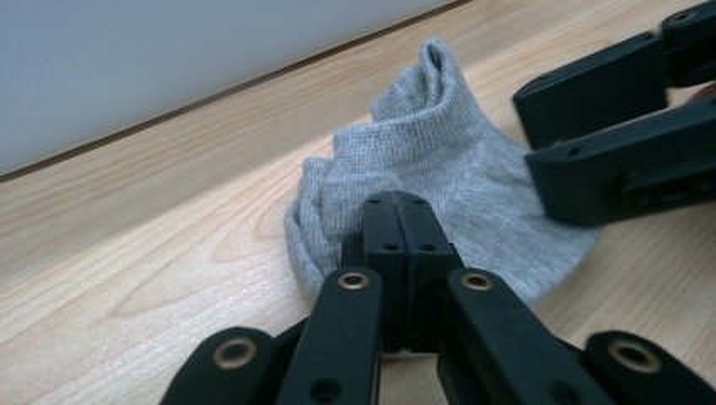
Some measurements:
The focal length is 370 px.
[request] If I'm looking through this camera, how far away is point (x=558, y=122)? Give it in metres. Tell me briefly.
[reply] Point (x=558, y=122) lies at roughly 0.120m from the camera.
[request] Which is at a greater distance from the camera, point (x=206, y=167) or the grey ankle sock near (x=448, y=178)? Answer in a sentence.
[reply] Between point (x=206, y=167) and the grey ankle sock near (x=448, y=178), the object deeper in the scene is point (x=206, y=167).
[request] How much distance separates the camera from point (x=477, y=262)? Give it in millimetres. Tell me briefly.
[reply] The distance between the lens and point (x=477, y=262) is 93mm.
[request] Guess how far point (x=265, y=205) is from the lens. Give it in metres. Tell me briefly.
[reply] Point (x=265, y=205) sits 0.127m from the camera.
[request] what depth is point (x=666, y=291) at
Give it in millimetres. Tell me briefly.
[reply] From the viewpoint of this photo, point (x=666, y=291) is 112mm away.
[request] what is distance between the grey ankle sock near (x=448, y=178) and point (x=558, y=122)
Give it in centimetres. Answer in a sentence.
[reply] The actual distance between the grey ankle sock near (x=448, y=178) and point (x=558, y=122) is close to 5.1cm.
